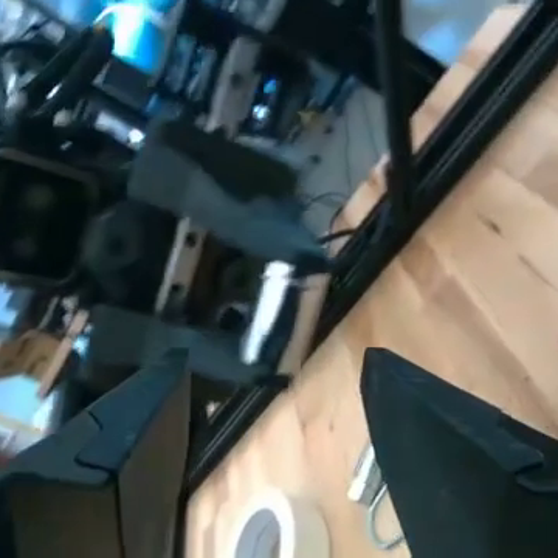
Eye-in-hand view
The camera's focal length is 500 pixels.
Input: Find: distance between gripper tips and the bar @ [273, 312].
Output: 0.7 inches.
